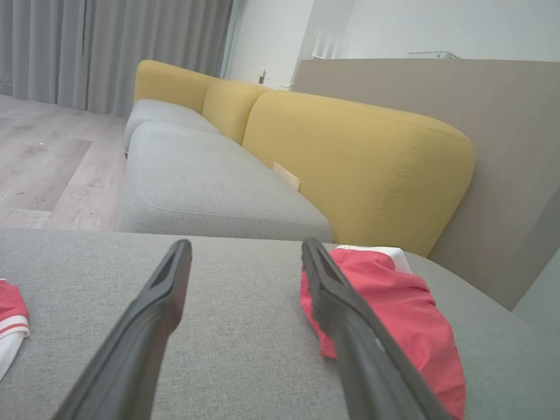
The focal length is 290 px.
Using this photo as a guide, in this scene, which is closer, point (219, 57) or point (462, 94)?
point (462, 94)

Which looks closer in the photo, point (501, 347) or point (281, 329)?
point (281, 329)

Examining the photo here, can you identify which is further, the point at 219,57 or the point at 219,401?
the point at 219,57

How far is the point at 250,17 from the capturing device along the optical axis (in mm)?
2727

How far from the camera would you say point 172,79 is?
2.531 m

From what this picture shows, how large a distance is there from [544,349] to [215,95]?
7.773 feet

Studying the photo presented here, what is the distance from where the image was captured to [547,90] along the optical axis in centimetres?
77.0

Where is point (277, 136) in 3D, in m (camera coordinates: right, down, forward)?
(-0.012, -0.330, 1.312)

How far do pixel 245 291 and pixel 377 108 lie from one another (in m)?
0.813

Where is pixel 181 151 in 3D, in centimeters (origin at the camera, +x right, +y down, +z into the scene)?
(-33.9, -20.3, 96.1)

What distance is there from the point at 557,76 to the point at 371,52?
1.120 metres

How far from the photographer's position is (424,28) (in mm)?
1428

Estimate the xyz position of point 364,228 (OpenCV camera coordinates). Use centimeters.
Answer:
(23.2, 5.2, 82.7)

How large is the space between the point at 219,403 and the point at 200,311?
9.8 cm

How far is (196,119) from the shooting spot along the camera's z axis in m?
2.020

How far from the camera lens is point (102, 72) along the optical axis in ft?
9.665

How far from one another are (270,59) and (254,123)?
3.096 ft

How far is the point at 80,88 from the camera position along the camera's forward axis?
288.4cm

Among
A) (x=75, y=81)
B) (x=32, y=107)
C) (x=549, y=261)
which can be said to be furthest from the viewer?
(x=75, y=81)

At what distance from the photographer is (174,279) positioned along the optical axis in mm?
81

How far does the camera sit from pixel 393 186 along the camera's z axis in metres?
0.776

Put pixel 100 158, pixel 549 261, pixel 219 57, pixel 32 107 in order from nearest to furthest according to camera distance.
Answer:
pixel 549 261 → pixel 100 158 → pixel 32 107 → pixel 219 57

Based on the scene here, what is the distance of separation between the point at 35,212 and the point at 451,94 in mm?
1534
